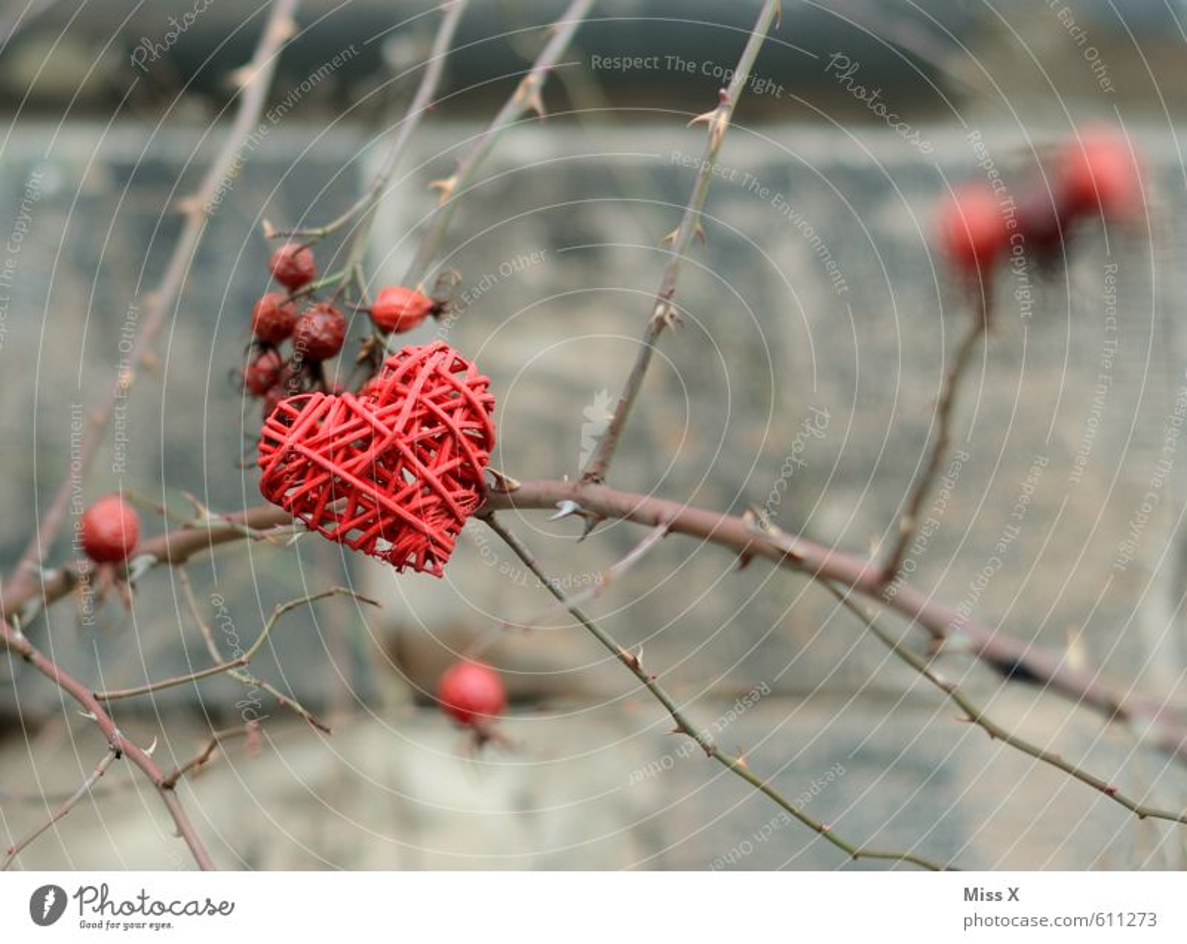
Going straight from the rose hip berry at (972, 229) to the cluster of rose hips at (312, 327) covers 6 inches.
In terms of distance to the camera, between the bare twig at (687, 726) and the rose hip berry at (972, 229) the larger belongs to the rose hip berry.
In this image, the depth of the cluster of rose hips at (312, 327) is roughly 15 inches.
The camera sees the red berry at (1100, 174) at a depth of 17 inches.
